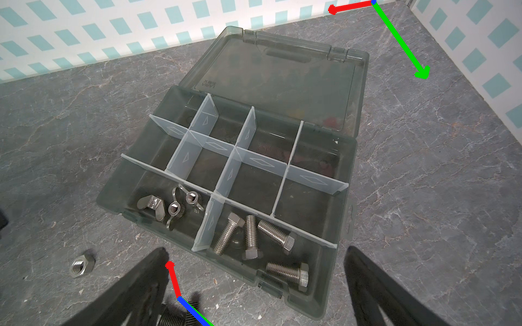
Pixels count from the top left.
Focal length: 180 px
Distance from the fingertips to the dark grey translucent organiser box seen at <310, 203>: 7.2in.
